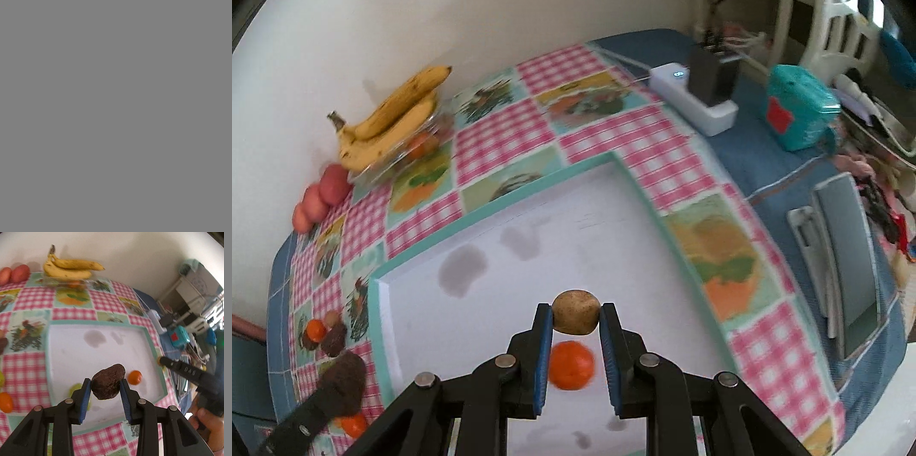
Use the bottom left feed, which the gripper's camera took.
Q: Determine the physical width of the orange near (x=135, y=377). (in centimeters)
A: approx. 3.6 cm
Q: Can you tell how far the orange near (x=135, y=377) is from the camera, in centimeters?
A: approx. 23.0 cm
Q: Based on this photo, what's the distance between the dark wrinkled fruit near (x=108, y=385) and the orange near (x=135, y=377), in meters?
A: approx. 0.143 m
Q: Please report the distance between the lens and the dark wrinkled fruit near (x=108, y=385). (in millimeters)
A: approx. 106 mm
